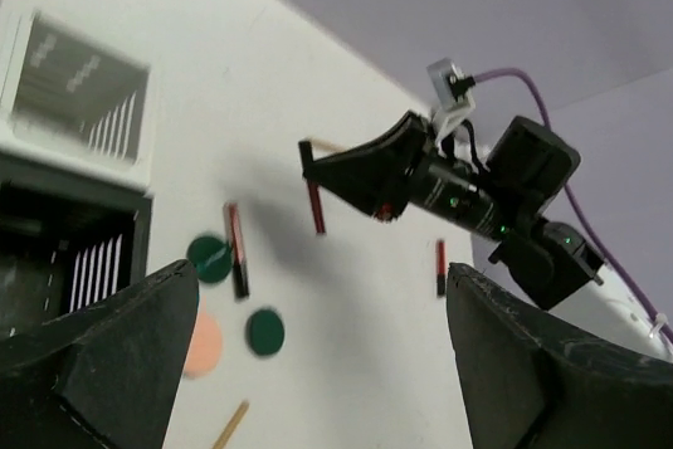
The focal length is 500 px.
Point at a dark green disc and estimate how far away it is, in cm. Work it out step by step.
Position in the image: (209, 250)
Opposite edges: (200, 235), (223, 279)
Size in the image = √((223 - 200)² + (279 - 235)²) = 50 px
True size ≈ 5.0 cm
Distance from the camera = focal length × true size / size in the image = 500 × 5.0 / 50 = 50.0 cm
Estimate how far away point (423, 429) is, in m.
0.70
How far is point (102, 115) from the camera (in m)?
0.39
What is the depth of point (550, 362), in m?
0.07
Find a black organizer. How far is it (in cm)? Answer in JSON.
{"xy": [43, 240], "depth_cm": 35.5}
